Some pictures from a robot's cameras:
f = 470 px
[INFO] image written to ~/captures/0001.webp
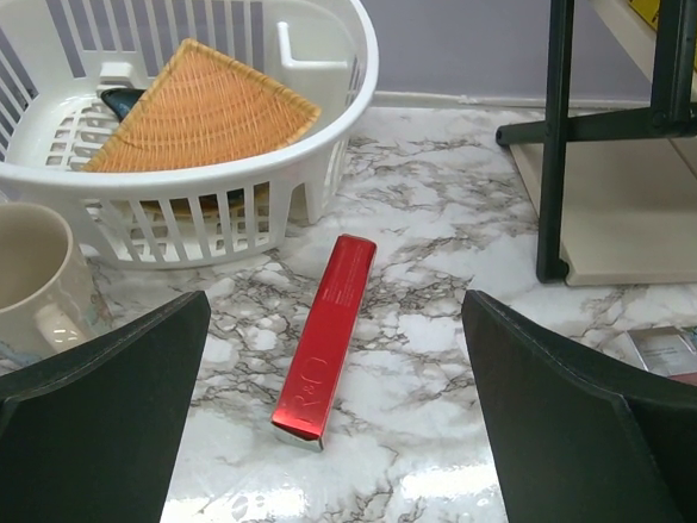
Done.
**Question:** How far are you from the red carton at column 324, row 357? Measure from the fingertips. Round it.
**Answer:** about 25 cm

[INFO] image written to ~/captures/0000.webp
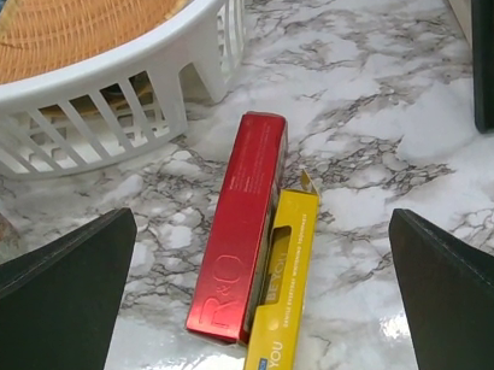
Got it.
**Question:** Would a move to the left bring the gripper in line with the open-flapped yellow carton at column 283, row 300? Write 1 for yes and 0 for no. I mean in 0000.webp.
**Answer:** 0

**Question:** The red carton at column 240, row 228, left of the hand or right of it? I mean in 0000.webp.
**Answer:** left

